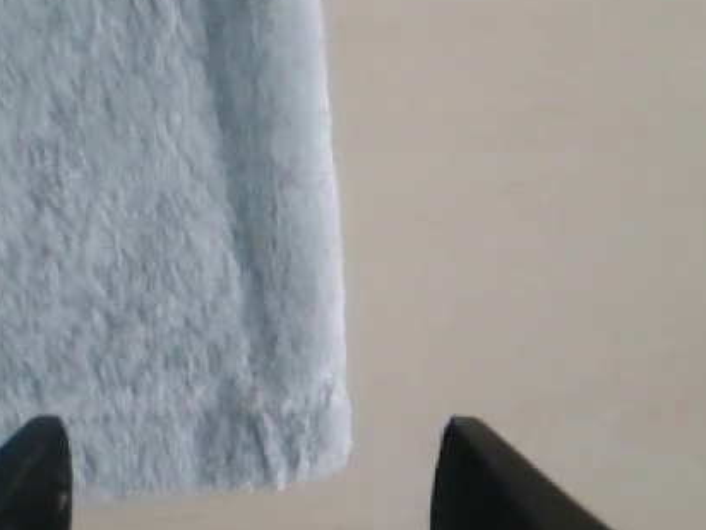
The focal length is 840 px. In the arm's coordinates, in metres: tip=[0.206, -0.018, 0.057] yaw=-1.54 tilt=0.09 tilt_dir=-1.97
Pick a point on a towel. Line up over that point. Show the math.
Towel: at (26, 182)
Spot straight below the gripper: (231, 275)
Offset right in the image ≈ -0.041 m
Offset up in the image ≈ 0.020 m
Image right, in the arm's axes = (cos(yaw), sin(yaw)) = (cos(-1.54), sin(-1.54)) = (0.031, -1.000)
Image up, in the arm's axes = (-sin(yaw), cos(yaw)) = (1.000, 0.031)
Move = offset right × image right + offset up × image up = -0.041 × (0.031, -1.000) + 0.020 × (1.000, 0.031) = (0.019, 0.042) m
New position = tip + move = (0.206, -0.018) + (0.019, 0.042) = (0.225, 0.024) m
Distance to move = √(0.019² + 0.042²) = 0.046 m
Lined up already (within 0.02 m)? 0.046 ≥ 0.02, so no
